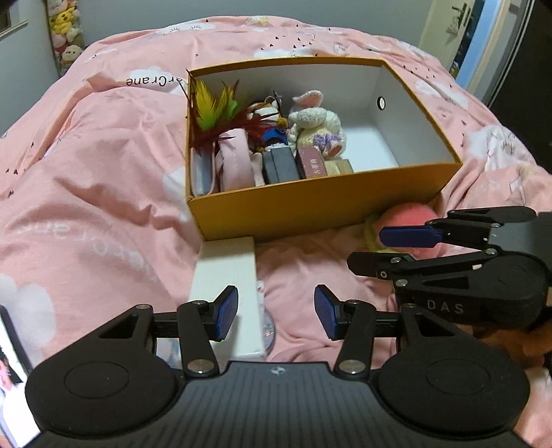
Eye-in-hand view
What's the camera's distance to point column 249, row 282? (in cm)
Estimated at 21.3 centimetres.
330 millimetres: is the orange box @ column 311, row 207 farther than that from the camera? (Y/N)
N
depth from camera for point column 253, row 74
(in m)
Roughly 0.308 metres from the viewpoint.
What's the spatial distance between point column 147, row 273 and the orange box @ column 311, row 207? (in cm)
Approximately 16.6 centimetres.
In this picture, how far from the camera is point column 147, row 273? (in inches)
8.0 inches.
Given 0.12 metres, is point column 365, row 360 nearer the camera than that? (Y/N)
Y
